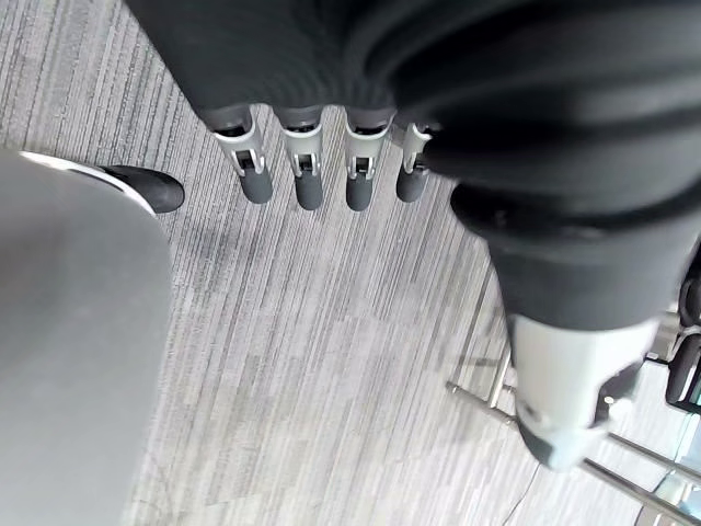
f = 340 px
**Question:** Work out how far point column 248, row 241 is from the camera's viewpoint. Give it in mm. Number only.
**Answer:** 605

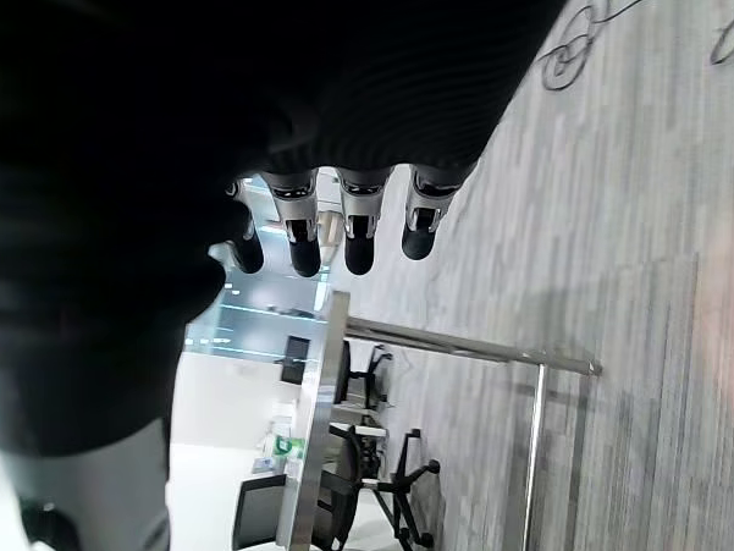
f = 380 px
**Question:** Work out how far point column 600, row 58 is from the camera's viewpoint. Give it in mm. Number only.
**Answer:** 1379

